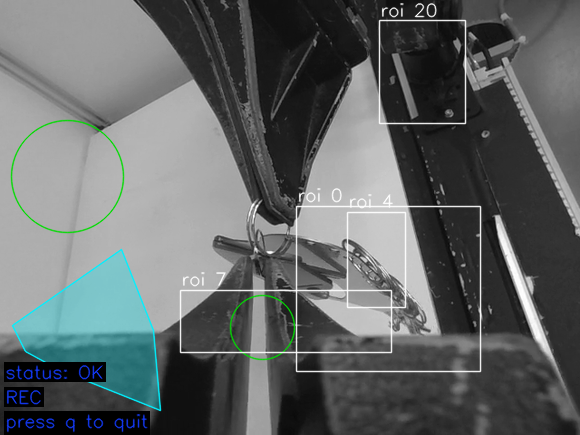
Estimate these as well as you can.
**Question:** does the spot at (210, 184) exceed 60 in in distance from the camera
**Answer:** no

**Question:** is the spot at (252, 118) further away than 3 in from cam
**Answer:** yes

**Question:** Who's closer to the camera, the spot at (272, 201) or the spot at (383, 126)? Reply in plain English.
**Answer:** Comparing the spot at (272, 201) and the spot at (383, 126), the smaller distance from the camera belongs to the spot at (272, 201).

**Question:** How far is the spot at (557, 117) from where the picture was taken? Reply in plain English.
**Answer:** In camera coordinates, the spot at (557, 117) has a depth of 18.2 in.

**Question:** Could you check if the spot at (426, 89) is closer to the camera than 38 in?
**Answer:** yes

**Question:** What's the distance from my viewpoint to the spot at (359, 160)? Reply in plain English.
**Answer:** Seen from the camera, the spot at (359, 160) lies at a depth of 22.4 in.

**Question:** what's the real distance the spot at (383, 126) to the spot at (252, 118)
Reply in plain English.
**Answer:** In the real scene, the spot at (383, 126) and the spot at (252, 118) are separated by 18.4 in, point to point.

